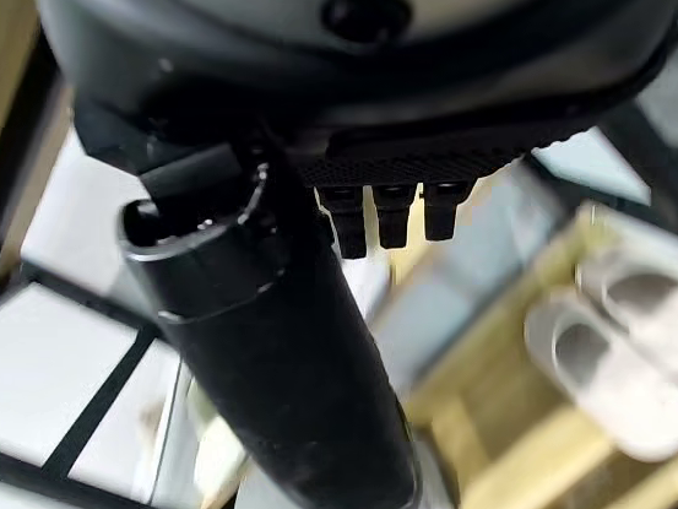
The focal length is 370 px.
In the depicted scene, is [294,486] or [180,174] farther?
[294,486]

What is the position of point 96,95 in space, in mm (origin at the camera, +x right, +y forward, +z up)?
(-35, 56, 23)

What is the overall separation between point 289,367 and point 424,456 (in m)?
0.650

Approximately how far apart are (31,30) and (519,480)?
2.224ft

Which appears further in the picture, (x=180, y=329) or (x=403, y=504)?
(x=403, y=504)

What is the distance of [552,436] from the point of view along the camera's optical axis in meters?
0.451

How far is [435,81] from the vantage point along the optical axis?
0.053m

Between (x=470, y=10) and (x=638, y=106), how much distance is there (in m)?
0.289

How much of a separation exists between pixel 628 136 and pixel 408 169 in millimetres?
267

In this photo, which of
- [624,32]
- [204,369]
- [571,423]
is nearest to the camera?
[624,32]

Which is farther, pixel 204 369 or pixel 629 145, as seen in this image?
pixel 629 145

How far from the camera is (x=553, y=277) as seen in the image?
61.6cm

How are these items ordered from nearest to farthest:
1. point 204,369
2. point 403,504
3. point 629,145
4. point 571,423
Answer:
point 204,369 → point 403,504 → point 629,145 → point 571,423

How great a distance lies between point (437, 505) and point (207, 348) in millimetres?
594

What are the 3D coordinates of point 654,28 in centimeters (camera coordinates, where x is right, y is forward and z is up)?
(4.3, 4.9, 3.0)

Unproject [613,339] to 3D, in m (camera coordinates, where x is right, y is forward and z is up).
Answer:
(0.329, 0.424, -0.101)

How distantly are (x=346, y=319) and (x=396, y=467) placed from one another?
0.045m

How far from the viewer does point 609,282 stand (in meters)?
0.445

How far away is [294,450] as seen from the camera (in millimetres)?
77

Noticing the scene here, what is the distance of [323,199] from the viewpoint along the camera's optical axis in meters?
0.108

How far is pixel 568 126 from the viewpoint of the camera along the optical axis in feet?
0.203

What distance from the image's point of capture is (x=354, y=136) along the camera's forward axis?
2.47 inches

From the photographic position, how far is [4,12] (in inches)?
10.82
